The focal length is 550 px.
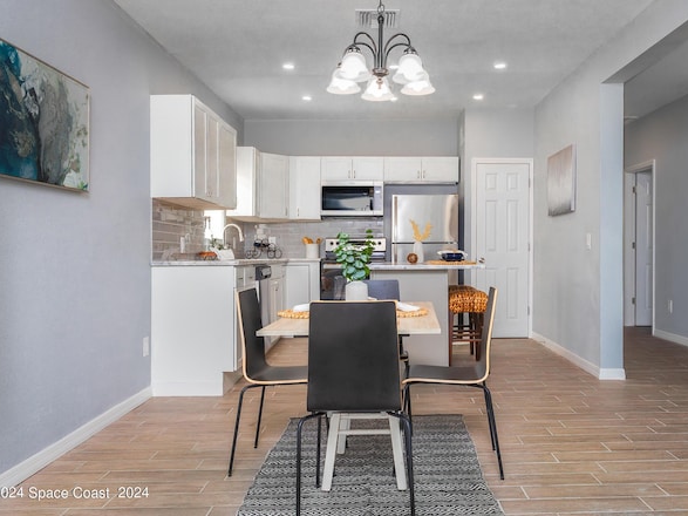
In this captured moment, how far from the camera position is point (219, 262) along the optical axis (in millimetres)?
3856

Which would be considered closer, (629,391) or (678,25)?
(678,25)

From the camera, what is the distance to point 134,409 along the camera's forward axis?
3.53 meters

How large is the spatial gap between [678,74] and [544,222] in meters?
1.75

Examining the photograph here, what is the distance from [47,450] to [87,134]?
1621 mm

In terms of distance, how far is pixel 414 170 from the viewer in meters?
6.32

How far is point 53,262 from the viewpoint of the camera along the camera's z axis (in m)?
2.70

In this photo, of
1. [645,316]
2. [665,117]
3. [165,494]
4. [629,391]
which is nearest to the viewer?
[165,494]

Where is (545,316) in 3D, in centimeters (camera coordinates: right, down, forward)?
(207, 59, 560)

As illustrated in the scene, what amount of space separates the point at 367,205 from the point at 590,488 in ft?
14.5

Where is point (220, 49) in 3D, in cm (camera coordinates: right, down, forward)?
(-94, -159, 422)

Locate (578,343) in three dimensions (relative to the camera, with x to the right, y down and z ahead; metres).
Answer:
(2.01, 0.73, 4.68)

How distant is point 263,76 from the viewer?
4902 mm

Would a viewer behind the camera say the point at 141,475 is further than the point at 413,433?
No

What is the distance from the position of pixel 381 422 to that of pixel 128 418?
153cm

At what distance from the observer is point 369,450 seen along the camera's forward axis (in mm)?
2711

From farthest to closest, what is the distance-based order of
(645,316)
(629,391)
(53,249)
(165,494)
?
(645,316)
(629,391)
(53,249)
(165,494)

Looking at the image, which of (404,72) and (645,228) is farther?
(645,228)

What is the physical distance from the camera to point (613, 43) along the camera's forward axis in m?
3.98

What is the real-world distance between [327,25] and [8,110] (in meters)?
2.13

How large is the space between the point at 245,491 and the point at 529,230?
15.3 feet

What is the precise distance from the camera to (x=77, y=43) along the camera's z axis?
295cm

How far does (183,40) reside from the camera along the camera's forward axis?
13.2ft
